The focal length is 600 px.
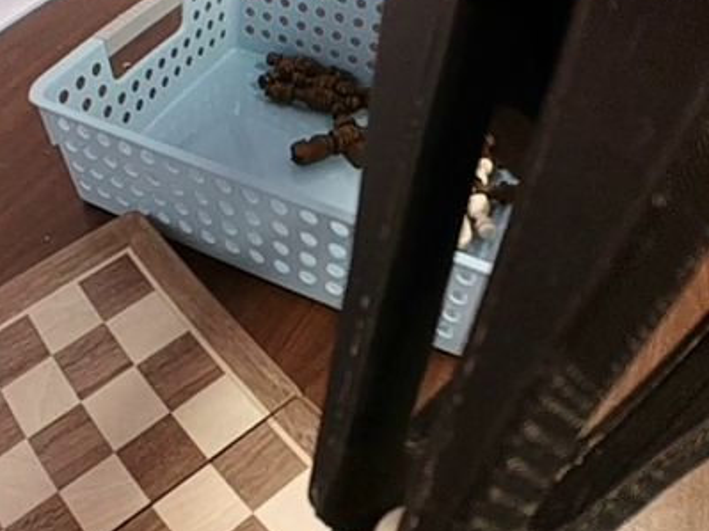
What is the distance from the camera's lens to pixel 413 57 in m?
0.071

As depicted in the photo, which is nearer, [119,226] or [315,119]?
[119,226]

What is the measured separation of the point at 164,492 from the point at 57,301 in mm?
115

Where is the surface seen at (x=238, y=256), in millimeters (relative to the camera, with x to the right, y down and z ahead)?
(-61, -5, 314)

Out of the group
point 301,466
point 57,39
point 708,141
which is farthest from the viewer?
point 57,39

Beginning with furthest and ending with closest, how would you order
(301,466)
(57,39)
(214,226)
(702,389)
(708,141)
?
(57,39), (214,226), (301,466), (702,389), (708,141)

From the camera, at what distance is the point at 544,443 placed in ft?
0.163

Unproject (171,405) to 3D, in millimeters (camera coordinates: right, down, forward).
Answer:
(-80, 61, 250)

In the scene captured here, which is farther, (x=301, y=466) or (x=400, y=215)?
(x=301, y=466)

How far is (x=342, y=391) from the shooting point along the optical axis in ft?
0.242

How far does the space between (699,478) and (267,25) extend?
42.4 centimetres

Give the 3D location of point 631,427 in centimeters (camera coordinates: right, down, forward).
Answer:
(3.3, 2.0, 6.5)

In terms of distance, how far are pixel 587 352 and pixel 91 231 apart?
34.1 centimetres

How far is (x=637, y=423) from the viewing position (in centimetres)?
6.5

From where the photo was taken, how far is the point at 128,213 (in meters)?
0.315

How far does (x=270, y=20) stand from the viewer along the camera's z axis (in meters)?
0.430

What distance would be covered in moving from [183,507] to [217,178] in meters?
0.145

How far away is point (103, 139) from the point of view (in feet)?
0.935

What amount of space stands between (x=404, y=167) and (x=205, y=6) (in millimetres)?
392

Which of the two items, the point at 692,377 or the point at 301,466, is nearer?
the point at 692,377

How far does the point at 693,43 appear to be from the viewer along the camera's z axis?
0.121 feet

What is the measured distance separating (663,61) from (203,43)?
430 millimetres

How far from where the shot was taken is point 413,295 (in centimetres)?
7.3
